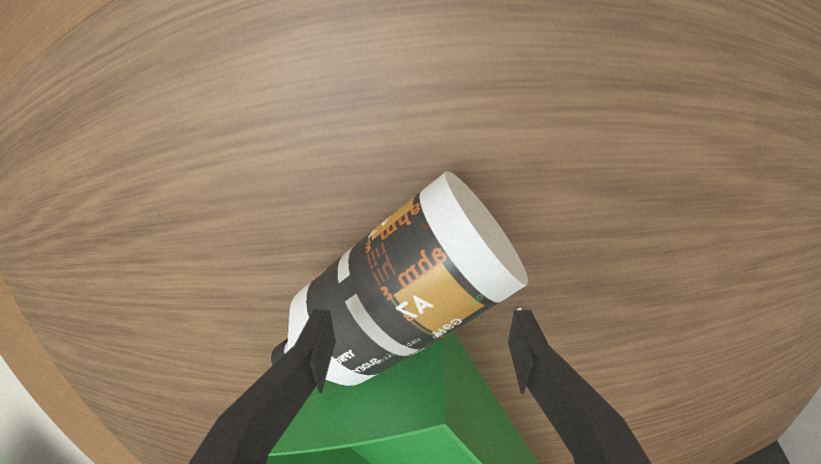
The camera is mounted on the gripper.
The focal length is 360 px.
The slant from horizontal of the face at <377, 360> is 18°.
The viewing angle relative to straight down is 27°.
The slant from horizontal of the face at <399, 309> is 13°.
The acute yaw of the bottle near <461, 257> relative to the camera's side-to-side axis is 42°.
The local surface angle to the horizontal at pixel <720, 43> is 0°.
